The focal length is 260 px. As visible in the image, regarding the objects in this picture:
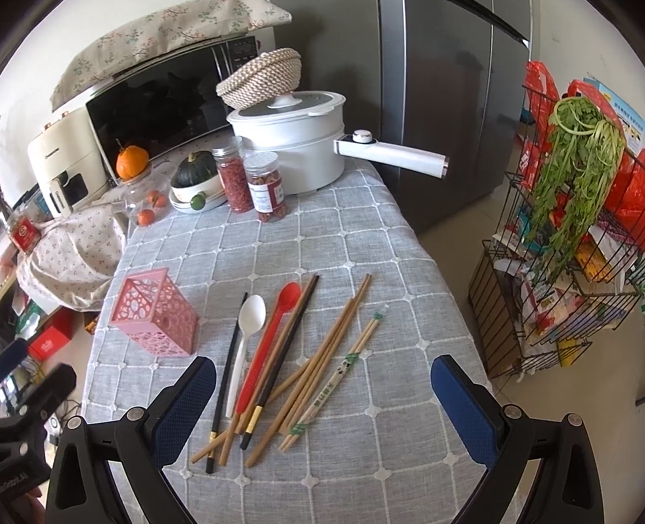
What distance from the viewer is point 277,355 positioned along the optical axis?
0.920ft

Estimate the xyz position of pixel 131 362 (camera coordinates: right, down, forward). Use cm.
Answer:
(-28.9, 14.2, 28.7)

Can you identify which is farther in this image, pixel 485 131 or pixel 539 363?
pixel 485 131

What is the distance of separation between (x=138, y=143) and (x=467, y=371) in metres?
0.785

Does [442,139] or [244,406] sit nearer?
[244,406]

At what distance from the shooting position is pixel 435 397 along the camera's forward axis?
0.756 feet

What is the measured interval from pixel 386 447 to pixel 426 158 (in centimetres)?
42.2

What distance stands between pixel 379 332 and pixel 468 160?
749mm

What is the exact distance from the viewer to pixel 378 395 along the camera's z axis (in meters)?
0.244

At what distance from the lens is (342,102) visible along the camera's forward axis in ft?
1.355

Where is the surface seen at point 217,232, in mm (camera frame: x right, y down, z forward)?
(-199, -59, 461)

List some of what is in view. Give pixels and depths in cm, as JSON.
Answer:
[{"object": "red spoon", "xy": [268, 345], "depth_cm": 28.8}, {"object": "white spoon", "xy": [246, 332], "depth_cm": 30.7}, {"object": "pink perforated holder", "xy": [155, 310], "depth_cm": 23.4}]

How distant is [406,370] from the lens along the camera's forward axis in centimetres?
26.1

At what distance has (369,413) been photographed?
0.759ft

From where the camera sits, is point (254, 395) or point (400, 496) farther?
point (254, 395)

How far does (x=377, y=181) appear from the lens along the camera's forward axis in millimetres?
520

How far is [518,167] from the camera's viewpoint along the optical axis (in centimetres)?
36.0

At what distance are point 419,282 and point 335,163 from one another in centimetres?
29.2
